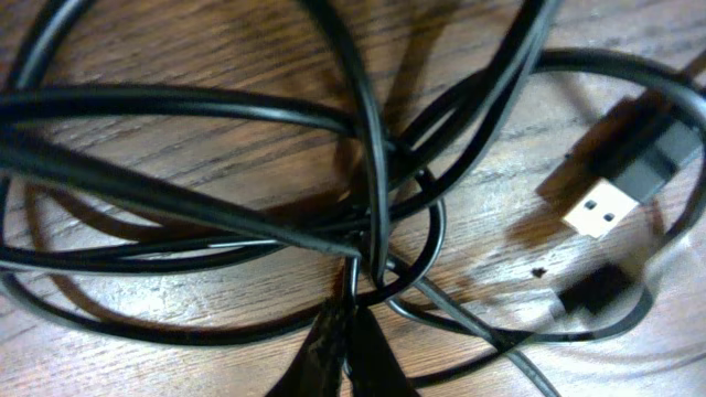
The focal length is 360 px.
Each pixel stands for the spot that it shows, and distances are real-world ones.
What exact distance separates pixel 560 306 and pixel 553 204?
0.147 feet

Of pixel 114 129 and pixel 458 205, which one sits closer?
pixel 114 129

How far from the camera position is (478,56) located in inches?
2.67

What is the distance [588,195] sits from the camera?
85 mm

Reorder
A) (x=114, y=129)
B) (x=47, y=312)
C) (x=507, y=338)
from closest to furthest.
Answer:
(x=114, y=129) < (x=47, y=312) < (x=507, y=338)

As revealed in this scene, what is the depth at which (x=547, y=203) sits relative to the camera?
0.091 meters

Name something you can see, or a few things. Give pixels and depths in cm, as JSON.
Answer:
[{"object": "silver-faced USB plug", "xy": [601, 210], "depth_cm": 8.6}]

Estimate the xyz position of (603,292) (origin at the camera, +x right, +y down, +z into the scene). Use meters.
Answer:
(0.081, 0.031, 0.115)

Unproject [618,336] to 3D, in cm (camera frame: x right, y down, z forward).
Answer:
(9.9, 5.1, 13.2)

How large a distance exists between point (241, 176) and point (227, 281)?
1.21 inches

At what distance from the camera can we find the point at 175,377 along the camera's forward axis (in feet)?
0.356

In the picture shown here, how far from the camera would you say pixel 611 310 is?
0.399 feet

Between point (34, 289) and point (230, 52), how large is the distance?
7.4cm

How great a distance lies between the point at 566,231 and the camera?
0.318 feet

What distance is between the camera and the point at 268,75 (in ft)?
0.211

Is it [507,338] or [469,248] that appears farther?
[507,338]

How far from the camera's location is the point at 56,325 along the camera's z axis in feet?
0.297

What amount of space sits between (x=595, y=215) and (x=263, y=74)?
83 mm
